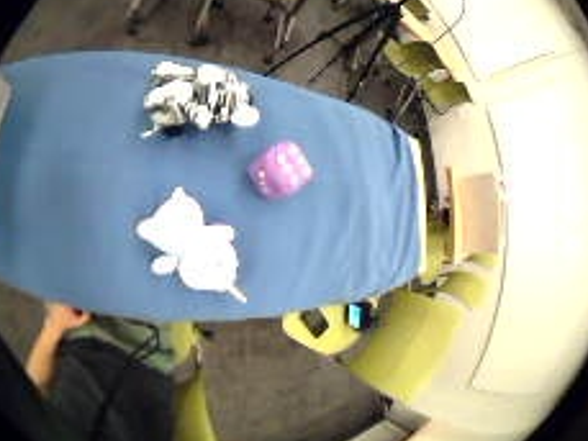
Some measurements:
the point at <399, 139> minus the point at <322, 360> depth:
-0.857 m.
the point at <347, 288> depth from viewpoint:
0.420 m.
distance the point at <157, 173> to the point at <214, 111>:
0.127 m.
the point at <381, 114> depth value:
1.733 m.
